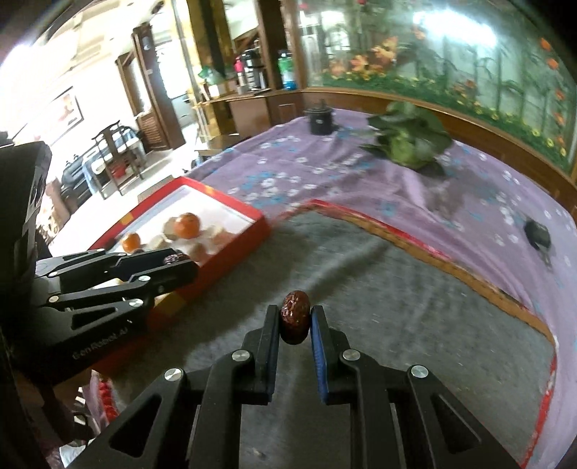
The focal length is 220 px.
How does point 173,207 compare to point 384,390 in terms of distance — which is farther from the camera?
point 173,207

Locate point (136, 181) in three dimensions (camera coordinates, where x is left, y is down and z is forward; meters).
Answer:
(2.188, -1.062, 2.463)

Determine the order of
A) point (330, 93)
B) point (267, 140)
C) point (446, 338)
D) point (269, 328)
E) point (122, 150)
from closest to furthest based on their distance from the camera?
1. point (269, 328)
2. point (446, 338)
3. point (267, 140)
4. point (330, 93)
5. point (122, 150)

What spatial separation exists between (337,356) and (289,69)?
159.0cm

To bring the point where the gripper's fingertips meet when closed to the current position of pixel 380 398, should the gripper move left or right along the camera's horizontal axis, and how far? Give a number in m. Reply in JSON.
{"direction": "right", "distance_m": 0.026}

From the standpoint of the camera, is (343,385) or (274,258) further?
(274,258)

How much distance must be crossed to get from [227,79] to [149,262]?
2.086 metres

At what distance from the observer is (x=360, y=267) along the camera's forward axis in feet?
0.686

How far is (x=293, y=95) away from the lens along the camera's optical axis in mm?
1190

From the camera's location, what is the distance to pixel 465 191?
27.7cm

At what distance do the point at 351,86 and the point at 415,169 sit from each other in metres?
1.095

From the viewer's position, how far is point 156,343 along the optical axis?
0.590 ft

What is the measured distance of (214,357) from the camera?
0.168m

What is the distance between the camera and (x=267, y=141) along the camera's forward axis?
0.470 m

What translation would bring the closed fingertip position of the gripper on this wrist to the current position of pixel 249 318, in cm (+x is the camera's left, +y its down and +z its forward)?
(3.9, 1.9, 6.2)

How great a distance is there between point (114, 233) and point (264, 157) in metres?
0.330

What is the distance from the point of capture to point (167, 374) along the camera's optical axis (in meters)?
0.063

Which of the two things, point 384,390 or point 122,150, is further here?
point 122,150

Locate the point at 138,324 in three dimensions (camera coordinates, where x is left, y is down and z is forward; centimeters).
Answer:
(7.5, 3.3, 8.7)

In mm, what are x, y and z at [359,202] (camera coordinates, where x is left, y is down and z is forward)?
(-88, -69, 270)

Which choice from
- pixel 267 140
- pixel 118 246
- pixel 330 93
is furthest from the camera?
pixel 330 93

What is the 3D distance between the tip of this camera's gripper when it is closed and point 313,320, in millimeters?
26

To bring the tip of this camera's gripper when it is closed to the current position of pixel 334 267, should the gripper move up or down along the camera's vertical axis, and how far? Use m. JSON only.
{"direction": "up", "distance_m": 0.026}

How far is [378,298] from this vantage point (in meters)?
0.187

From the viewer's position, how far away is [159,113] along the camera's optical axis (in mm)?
2485

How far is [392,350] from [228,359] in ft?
0.454

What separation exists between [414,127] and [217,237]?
33.9cm
